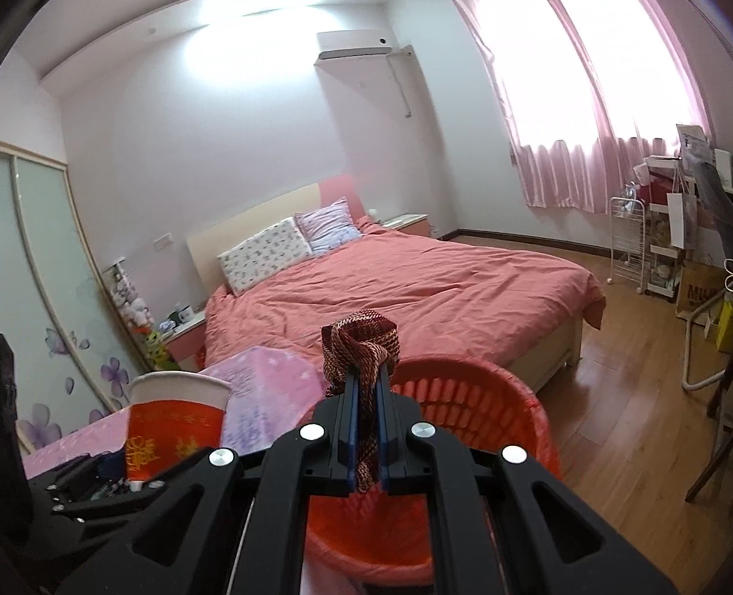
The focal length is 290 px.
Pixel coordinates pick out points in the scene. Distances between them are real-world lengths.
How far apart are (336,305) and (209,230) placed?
4.847 ft

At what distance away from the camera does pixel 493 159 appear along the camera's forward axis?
92.83 inches

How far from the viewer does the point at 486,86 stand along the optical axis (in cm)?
194.4

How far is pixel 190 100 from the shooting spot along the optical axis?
176.1cm

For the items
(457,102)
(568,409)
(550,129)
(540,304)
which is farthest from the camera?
(457,102)

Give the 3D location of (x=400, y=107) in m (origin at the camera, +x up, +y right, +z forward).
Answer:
(1.992, 0.350, 2.597)

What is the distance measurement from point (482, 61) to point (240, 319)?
2803 millimetres

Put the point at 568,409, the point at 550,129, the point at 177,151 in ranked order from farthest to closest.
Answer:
1. the point at 177,151
2. the point at 550,129
3. the point at 568,409

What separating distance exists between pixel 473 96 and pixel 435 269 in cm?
204.8

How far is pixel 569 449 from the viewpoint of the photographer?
2.432ft

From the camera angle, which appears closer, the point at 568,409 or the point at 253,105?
the point at 568,409

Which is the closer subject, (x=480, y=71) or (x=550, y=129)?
(x=550, y=129)

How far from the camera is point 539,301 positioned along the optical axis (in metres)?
0.804

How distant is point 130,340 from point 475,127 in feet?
12.094

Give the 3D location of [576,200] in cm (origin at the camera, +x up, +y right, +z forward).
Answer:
(75.1, 160.3, 173.5)

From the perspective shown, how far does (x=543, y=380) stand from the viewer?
985 millimetres

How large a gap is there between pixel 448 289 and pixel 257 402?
88.0 centimetres

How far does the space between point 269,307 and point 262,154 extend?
145.2cm

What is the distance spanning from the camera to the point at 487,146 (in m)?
2.327

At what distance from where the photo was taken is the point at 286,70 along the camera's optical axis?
2042 millimetres

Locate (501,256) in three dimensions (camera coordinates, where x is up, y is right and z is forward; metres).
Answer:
(0.181, 0.586, 1.181)

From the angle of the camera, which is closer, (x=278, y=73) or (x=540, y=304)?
(x=540, y=304)

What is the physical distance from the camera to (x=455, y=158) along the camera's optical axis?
2754 mm
